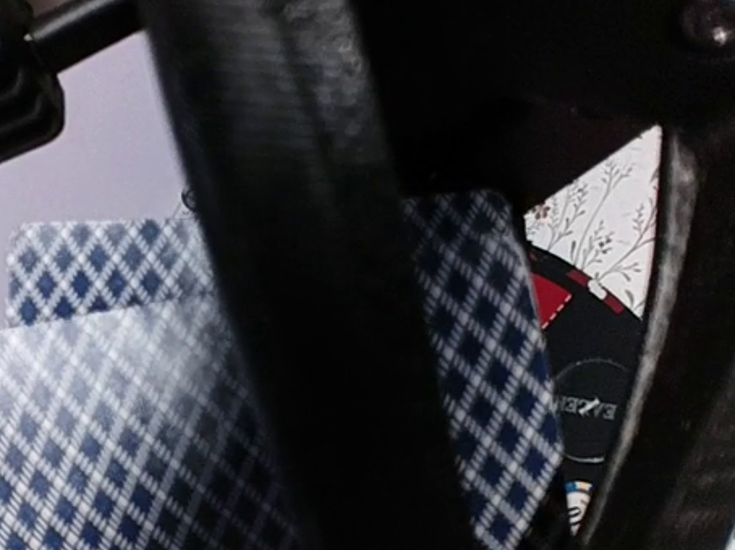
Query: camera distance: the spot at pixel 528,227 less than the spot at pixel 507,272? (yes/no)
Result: no
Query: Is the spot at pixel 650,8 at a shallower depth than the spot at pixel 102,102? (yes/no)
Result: yes
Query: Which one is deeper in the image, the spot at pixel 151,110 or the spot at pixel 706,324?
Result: the spot at pixel 151,110
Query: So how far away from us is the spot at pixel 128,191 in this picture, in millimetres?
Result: 615 millimetres
